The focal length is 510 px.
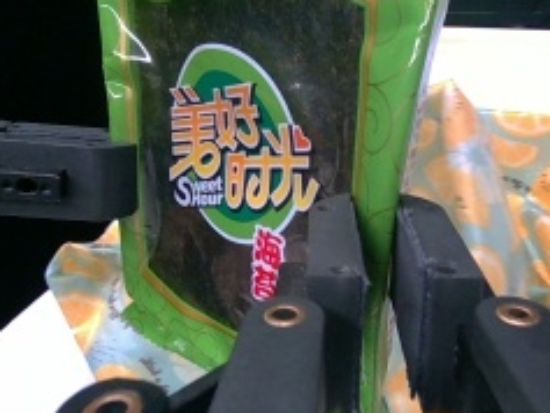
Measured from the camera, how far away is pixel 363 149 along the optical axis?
97 mm

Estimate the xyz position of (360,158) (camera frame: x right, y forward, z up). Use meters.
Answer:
(0.017, 0.098, 0.009)

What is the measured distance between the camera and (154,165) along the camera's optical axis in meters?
0.155

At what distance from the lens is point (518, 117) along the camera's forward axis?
0.283 metres

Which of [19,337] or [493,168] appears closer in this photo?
[493,168]

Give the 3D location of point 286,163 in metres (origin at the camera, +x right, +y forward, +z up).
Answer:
(0.003, 0.115, 0.010)

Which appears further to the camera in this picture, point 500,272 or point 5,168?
point 500,272

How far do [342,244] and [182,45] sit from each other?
0.079m

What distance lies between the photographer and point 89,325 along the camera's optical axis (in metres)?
0.307

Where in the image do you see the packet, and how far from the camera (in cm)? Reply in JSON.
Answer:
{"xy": [265, 124], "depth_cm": 11.9}

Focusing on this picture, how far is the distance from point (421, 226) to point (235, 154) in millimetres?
57

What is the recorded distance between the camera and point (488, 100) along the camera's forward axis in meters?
0.387

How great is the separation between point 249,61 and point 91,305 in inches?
9.47

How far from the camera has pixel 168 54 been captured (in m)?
0.137

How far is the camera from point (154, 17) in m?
0.137

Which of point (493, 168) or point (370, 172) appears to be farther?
point (493, 168)

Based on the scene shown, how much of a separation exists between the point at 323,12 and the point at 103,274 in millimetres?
265

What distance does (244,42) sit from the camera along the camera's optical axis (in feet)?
0.384
